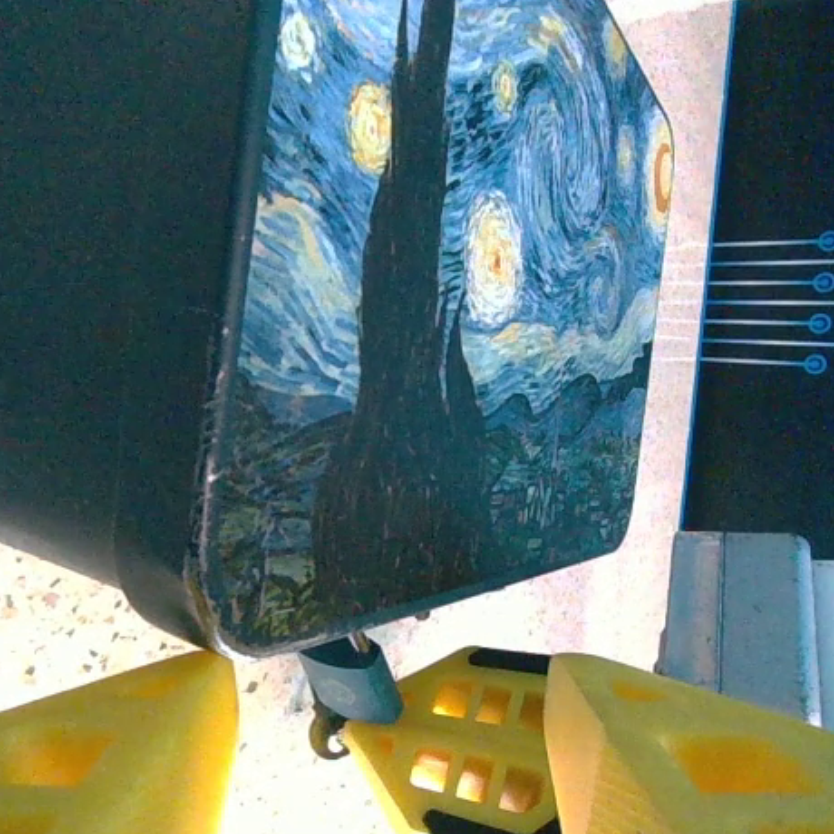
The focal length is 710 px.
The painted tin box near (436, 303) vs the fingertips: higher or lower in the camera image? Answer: Higher
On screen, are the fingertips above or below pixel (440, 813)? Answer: Above
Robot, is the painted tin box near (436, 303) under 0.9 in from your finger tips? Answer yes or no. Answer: No
